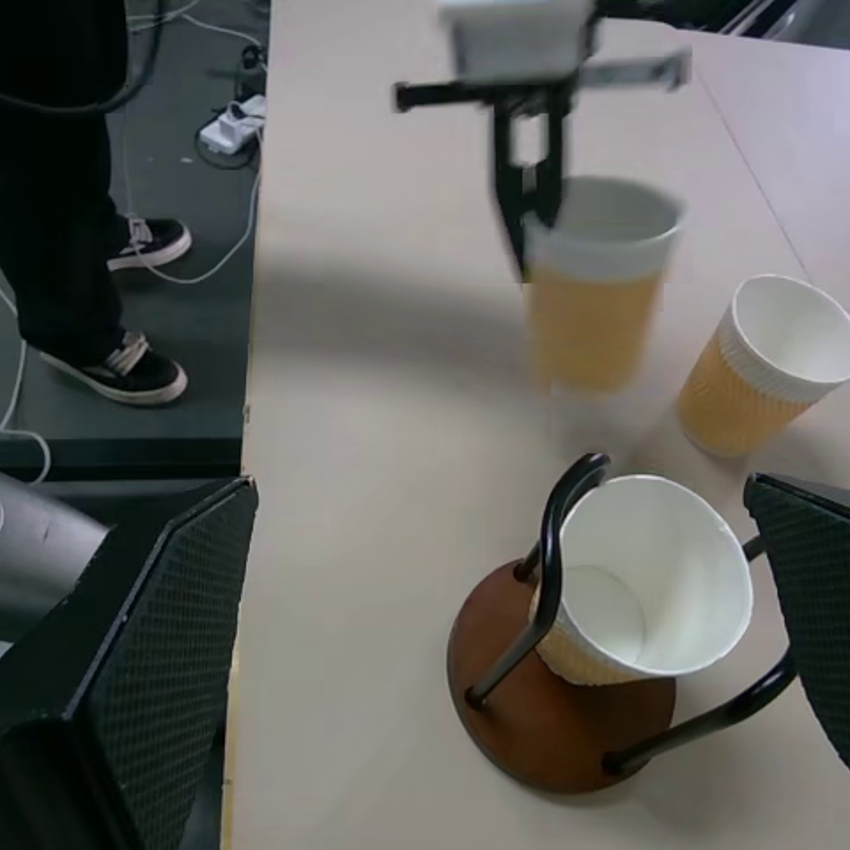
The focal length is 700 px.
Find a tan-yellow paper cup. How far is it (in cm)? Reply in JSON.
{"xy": [785, 344], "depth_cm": 38.7}
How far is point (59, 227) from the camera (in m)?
0.945
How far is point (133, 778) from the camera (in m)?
0.063
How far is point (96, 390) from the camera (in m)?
1.180
